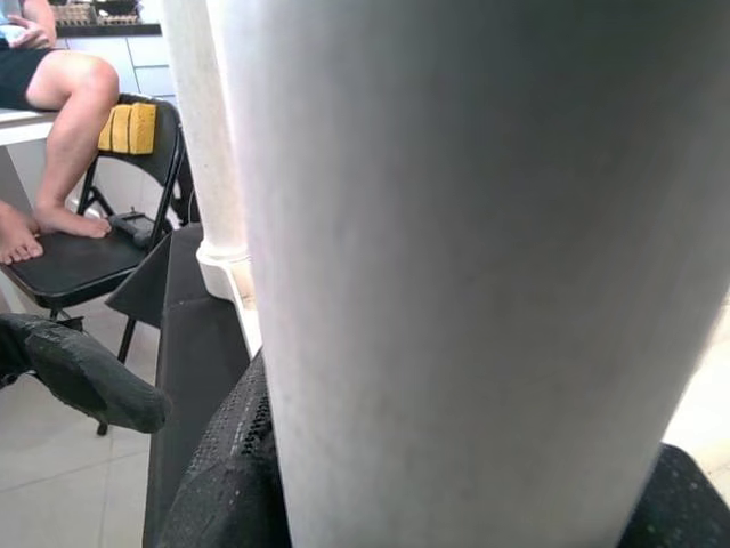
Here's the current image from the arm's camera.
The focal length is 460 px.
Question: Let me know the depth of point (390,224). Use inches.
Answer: ~1.8 in.

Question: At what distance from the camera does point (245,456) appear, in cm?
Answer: ~6.5 cm.

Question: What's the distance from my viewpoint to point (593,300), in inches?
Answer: ~1.8 in.

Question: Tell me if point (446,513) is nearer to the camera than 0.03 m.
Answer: No.

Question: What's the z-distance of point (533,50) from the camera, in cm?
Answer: ~3.9 cm.

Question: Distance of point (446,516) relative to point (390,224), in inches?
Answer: ~1.6 in.

